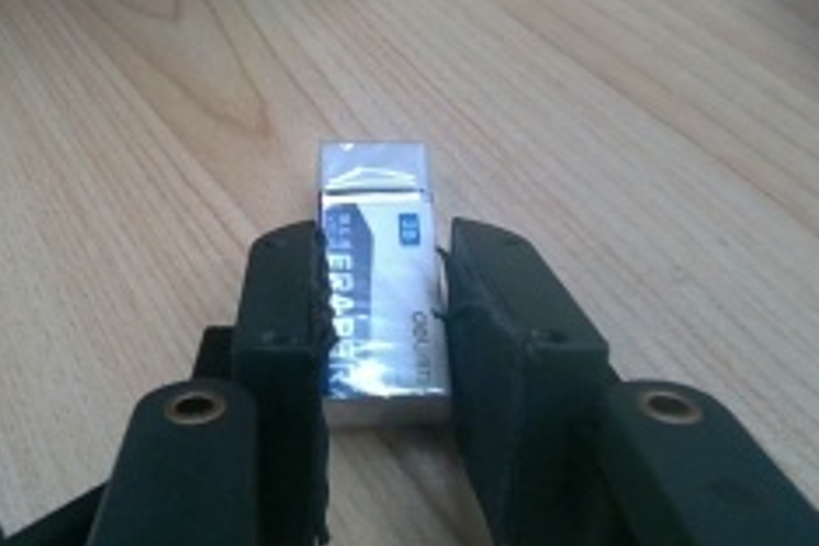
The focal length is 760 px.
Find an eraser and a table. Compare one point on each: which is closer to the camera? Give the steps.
Eraser: pixel (383, 281), depth ≈ 9.1 cm
Table: pixel (15, 173), depth ≈ 14.3 cm
Compare the depths: 9.1 < 14.3
Answer: eraser
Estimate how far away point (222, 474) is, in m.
0.06
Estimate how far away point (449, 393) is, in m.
0.09
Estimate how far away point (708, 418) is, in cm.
6.5
